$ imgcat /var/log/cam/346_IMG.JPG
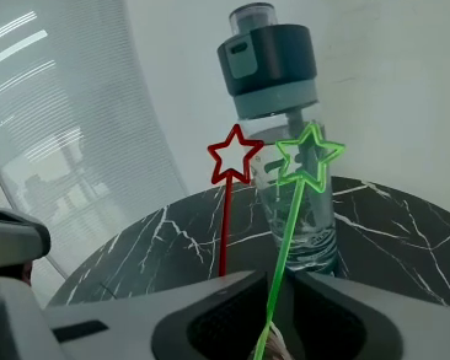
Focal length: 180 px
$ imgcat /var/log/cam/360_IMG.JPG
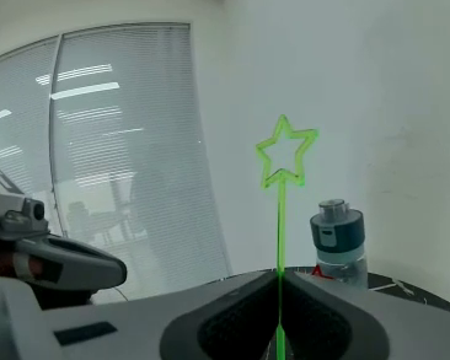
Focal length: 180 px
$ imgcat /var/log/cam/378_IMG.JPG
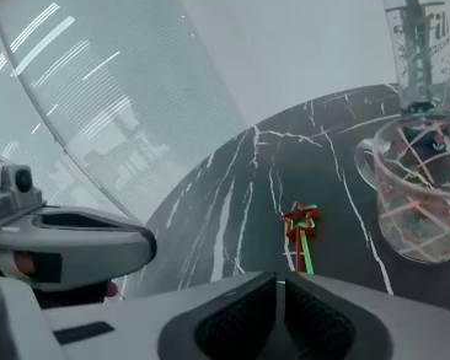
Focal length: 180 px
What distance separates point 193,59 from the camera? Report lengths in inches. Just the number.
41.9
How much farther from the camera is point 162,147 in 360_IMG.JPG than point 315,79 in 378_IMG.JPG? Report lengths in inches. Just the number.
25.3
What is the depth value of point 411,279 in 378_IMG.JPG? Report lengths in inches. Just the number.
3.3
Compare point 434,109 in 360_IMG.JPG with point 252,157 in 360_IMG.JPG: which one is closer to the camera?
point 434,109 in 360_IMG.JPG
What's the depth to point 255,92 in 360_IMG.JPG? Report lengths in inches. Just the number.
35.1
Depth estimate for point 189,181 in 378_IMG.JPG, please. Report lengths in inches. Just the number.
18.7
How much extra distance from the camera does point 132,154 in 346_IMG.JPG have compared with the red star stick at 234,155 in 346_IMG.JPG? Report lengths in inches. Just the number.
13.9
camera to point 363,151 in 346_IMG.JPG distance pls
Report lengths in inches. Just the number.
13.2
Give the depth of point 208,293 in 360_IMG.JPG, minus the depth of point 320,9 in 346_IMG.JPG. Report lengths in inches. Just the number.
-7.9
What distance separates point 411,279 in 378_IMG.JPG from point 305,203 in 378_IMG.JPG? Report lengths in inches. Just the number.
5.5
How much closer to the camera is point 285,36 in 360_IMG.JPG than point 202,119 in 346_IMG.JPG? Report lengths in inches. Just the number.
9.4
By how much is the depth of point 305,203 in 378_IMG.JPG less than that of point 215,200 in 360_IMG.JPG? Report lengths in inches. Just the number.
46.0
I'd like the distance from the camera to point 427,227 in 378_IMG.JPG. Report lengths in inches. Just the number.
2.7
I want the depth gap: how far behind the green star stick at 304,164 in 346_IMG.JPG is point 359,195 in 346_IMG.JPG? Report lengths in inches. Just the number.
5.7
